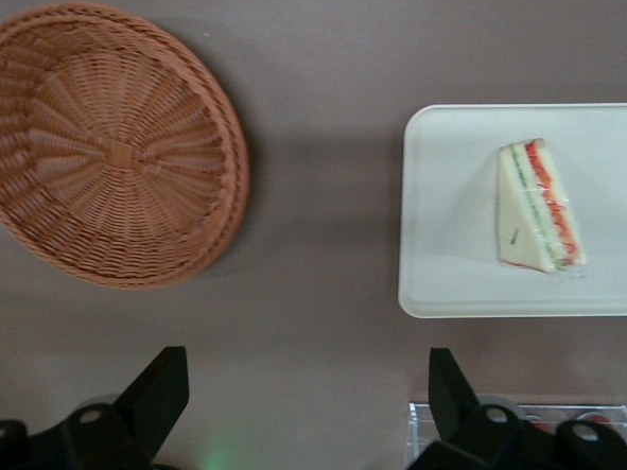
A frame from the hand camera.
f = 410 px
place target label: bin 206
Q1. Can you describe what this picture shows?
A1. A robot's black gripper fingers are above a grey surface with a round woven basket, a pale tray holding a wedge-shaped item, and part of a clear container.

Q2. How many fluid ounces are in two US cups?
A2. There are 16 US fluid ounces in two US cups.

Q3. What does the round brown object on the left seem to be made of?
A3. Woven wicker or rattan

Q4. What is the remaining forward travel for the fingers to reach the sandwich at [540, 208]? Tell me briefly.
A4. It's 258 mm.

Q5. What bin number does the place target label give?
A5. Bin 206

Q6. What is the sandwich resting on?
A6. The sandwich is on a white rectangular tray.

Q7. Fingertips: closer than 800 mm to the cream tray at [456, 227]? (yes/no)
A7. Yes

